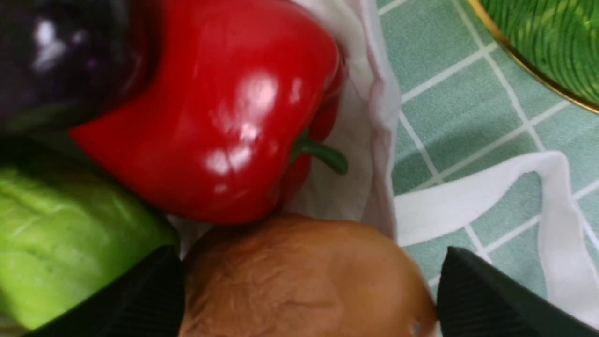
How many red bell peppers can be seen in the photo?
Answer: There is one red bell pepper.
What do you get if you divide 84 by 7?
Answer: Dividing 84 by 7 gives 12.
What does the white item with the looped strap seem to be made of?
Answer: Fabric
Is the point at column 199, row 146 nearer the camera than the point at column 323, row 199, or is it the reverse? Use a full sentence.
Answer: Of the two, the point at column 199, row 146 and the point at column 323, row 199, the one nearest the camera is the point at column 199, row 146.
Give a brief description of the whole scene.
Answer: A shiny red bell pepper sits beside a dark purple item, a light green item and a brownish-orange item, close to a white bag with a handle. Two dark gripper fingers reach in from the bottom edge. To the right is a green surface with a pale grid pattern and part of a green, gold-rimmed object.
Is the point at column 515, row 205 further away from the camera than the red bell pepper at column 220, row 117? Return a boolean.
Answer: true
